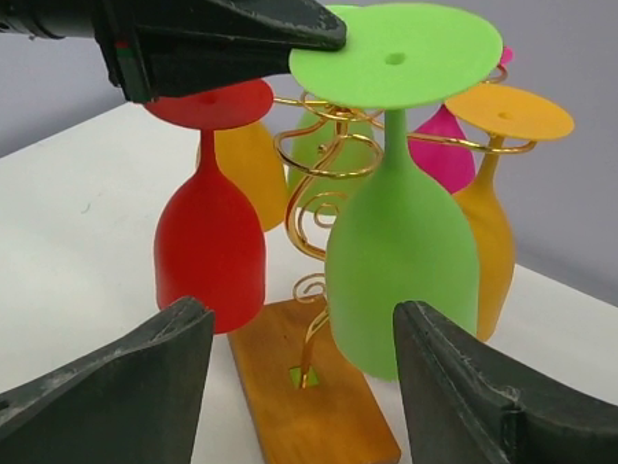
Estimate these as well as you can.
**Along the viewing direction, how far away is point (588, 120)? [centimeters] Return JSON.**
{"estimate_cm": 63}

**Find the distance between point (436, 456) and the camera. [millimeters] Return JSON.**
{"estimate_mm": 101}

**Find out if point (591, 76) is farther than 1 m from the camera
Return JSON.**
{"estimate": false}

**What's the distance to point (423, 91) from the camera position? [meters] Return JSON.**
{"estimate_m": 0.17}

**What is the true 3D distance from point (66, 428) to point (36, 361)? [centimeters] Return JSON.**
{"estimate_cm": 57}

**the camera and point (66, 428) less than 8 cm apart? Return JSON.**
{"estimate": true}

